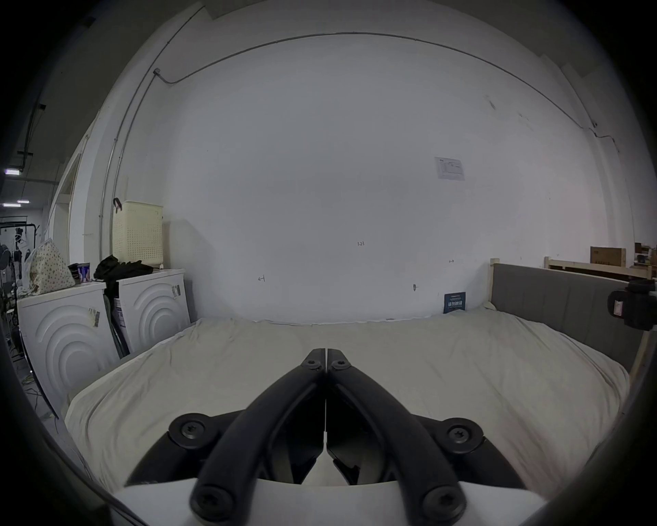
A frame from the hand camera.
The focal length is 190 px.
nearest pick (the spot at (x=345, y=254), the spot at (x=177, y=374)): spot at (x=177, y=374)
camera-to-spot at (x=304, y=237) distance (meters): 1.18
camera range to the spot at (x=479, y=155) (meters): 1.04
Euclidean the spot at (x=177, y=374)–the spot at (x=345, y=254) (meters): 1.05
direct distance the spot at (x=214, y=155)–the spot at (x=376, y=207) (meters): 1.27
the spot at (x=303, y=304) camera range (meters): 1.21
